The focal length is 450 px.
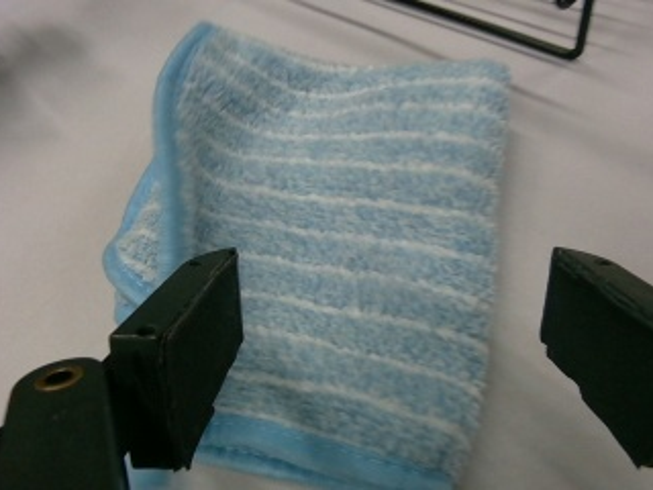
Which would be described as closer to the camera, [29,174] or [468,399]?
[468,399]

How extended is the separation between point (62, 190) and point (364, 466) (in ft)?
0.698

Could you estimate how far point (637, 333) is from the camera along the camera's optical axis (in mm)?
68

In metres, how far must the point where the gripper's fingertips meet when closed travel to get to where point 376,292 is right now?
0.043

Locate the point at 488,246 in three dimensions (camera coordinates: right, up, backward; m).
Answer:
(0.057, 0.000, -0.152)

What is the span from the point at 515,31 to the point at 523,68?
0.97 inches

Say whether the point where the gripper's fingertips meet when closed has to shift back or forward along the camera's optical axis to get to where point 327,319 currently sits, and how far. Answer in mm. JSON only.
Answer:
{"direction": "forward", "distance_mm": 43}

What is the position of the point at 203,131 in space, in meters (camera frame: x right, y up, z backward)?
(-0.052, 0.048, -0.193)

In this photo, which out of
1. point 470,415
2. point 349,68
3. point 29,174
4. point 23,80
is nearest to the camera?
point 470,415

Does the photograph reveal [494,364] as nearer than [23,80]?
Yes

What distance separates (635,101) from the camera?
0.168 metres

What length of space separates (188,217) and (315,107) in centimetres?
7.6

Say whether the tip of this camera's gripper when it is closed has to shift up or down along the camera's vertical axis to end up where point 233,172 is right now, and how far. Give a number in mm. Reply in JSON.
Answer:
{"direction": "up", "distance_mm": 38}

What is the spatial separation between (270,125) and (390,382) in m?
0.126

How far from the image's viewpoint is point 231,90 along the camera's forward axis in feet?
0.656

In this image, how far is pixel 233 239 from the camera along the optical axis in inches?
7.05

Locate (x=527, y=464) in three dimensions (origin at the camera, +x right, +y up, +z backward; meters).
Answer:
(0.056, -0.061, -0.119)

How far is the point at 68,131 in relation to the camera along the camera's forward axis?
0.275 metres

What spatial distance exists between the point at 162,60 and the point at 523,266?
253mm

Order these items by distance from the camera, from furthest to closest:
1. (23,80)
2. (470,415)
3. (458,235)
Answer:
(23,80) → (458,235) → (470,415)

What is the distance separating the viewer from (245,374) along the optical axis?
15.1cm

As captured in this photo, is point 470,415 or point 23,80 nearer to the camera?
point 470,415

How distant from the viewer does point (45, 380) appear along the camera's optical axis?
0.066m

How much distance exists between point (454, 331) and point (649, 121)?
0.114m

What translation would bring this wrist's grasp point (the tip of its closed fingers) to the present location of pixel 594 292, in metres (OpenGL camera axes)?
(0.033, -0.002, 0.034)

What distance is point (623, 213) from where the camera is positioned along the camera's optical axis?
5.78 inches

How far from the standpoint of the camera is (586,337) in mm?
80
